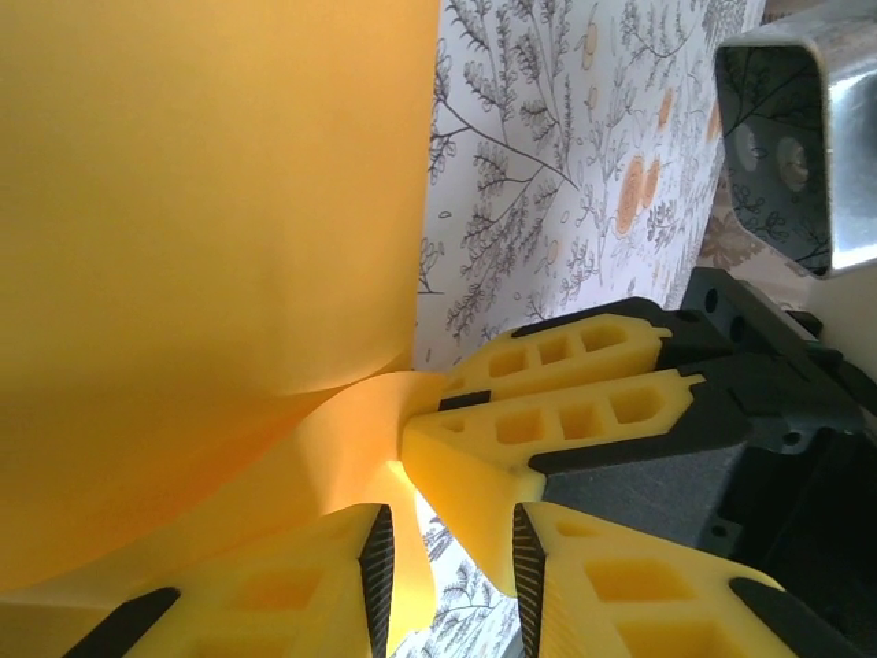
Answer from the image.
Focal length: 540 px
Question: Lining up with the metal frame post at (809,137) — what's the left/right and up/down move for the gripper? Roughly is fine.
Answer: 6 centimeters right and 6 centimeters up.

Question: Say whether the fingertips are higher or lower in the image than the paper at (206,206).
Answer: The fingertips are lower in the image.

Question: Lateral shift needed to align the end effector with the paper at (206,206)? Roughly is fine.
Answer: I'd say 3 centimeters left.

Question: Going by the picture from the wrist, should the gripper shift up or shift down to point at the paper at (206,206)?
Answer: That's a move up.

